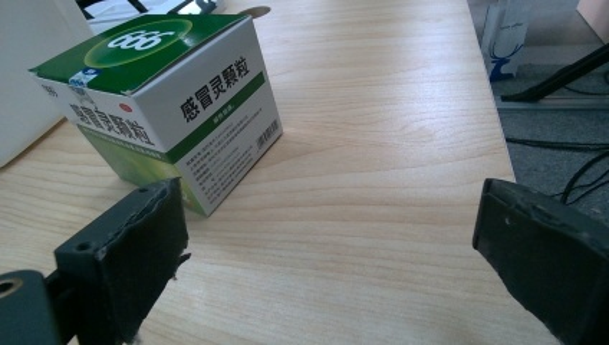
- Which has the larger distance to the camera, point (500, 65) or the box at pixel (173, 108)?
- That's point (500, 65).
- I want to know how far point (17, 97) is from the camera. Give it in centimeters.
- 23.6 cm, roughly.
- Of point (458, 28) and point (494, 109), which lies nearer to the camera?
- It's point (494, 109).
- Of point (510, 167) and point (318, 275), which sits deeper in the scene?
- Point (510, 167), it's more distant.
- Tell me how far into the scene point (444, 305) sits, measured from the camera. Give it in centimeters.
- Approximately 11.2 cm.
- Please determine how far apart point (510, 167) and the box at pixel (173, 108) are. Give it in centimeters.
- Straight line: 15.9 cm.
